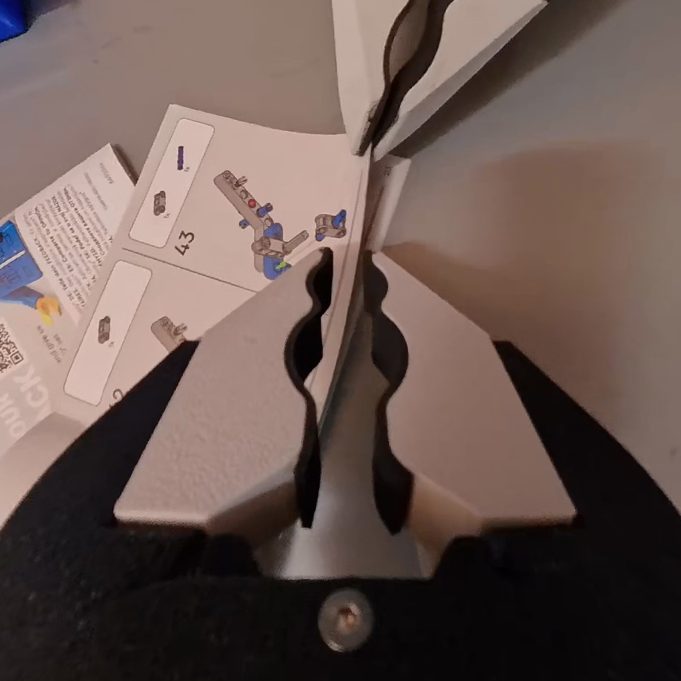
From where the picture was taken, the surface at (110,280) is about 7.2 inches away.
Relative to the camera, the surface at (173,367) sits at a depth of 3.6 inches.
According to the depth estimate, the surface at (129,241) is 7.2 inches from the camera.
